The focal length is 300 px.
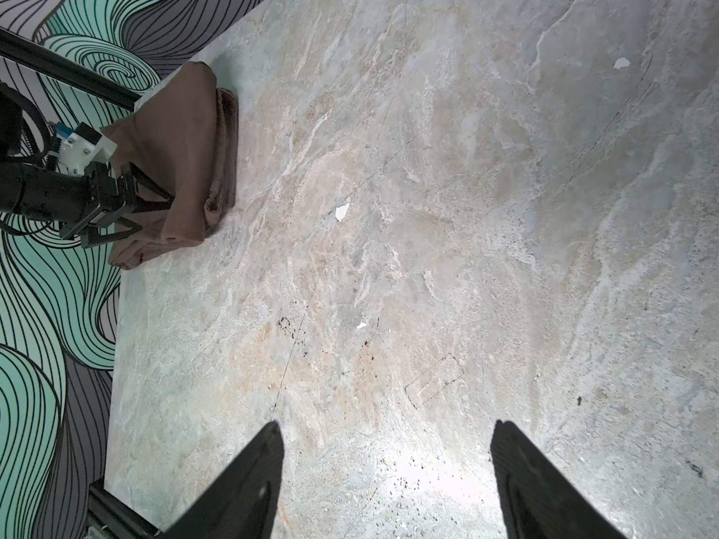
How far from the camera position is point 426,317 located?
0.840 ft

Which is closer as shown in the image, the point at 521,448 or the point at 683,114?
the point at 521,448

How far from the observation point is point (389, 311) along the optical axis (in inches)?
10.92

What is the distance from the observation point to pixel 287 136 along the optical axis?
0.381 m

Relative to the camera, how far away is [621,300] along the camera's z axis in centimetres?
17.9

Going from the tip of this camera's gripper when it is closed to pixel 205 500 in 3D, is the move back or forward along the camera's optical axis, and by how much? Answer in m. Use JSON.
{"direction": "back", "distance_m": 0.027}

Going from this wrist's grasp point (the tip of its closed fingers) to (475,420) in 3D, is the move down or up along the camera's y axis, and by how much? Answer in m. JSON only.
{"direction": "down", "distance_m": 0.059}

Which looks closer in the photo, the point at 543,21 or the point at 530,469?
the point at 530,469

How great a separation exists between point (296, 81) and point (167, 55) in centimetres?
37.3

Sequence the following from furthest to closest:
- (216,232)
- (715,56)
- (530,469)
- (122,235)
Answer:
(122,235), (216,232), (715,56), (530,469)

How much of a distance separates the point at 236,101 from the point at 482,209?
39.5 cm

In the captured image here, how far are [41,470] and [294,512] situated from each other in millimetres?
564

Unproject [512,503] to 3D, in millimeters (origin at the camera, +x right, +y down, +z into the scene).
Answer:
(42, 59, 79)

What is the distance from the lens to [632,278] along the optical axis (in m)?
0.176

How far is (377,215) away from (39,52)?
72.6 centimetres

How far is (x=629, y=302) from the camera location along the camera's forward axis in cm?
17.6

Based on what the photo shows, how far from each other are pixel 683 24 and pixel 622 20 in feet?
0.110

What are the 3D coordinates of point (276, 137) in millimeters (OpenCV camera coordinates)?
(-103, -158, 394)

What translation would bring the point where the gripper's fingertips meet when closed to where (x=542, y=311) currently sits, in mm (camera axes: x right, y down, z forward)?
(123, -21, 110)

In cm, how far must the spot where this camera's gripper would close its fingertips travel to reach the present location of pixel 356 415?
21.2

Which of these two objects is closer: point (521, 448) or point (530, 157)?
point (521, 448)

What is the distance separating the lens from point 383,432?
0.271 m

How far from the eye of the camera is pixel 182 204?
0.420 meters

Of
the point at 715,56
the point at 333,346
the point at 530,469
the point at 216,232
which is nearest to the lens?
the point at 530,469

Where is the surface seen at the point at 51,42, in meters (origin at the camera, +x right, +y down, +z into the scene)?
(-0.539, -0.376, 0.581)

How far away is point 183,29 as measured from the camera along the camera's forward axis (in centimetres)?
52.7

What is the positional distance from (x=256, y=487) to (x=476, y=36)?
1.043 feet
